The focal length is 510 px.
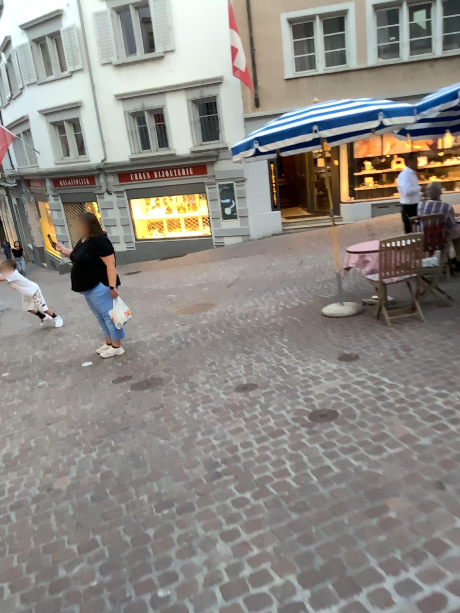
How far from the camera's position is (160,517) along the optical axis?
2557 millimetres

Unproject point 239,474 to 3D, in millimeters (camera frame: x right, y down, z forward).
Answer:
(59, 969, 2828)

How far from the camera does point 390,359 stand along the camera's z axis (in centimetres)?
418

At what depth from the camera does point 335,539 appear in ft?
7.09

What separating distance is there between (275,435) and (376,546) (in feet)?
3.88

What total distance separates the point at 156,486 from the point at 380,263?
10.3ft

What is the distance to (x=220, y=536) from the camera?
232cm

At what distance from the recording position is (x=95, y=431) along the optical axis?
3801 mm

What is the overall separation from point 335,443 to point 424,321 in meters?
2.46

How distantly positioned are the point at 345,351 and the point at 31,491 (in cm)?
276

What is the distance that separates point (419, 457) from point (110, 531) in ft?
5.32

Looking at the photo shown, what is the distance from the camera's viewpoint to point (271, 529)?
2305 millimetres

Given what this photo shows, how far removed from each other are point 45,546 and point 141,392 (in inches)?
79.6

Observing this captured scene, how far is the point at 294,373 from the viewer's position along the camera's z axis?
4.27 m

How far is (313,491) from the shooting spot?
254 centimetres

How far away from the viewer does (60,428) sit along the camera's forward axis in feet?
13.1

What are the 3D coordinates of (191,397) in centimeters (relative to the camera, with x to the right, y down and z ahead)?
(-30, 80, 414)

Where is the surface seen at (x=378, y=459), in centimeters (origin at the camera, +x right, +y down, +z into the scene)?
(80, 85, 272)
